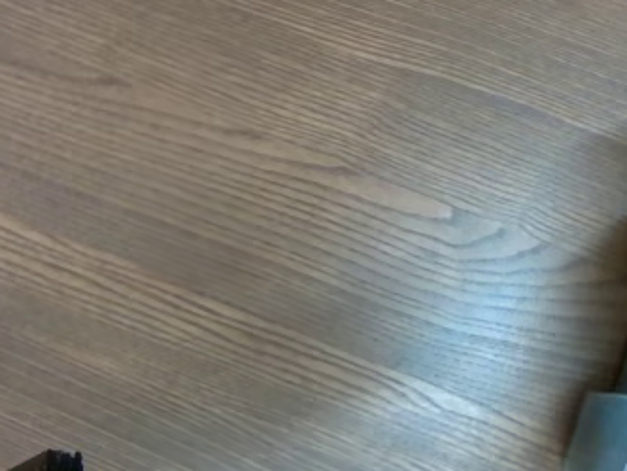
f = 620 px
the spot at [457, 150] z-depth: 43.9 centimetres
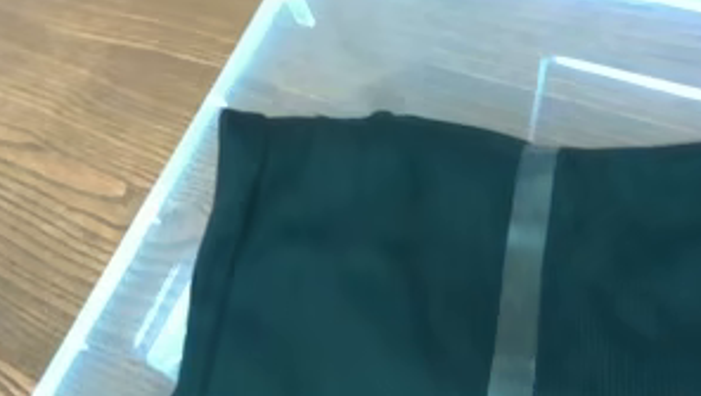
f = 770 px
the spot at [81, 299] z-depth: 41.7 centimetres
